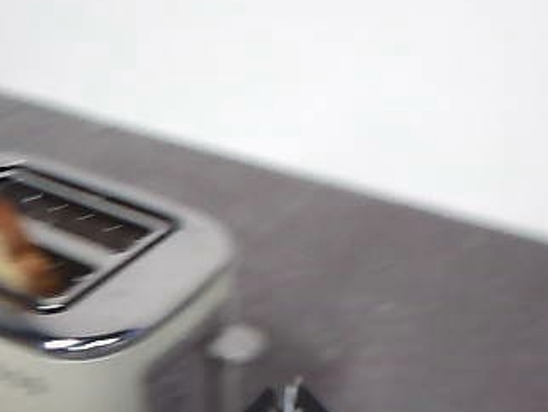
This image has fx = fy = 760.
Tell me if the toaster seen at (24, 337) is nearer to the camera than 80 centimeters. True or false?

true

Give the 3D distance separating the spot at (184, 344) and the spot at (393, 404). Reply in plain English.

A string stretched from the spot at (184, 344) to the spot at (393, 404) would measure 23.2 centimeters.

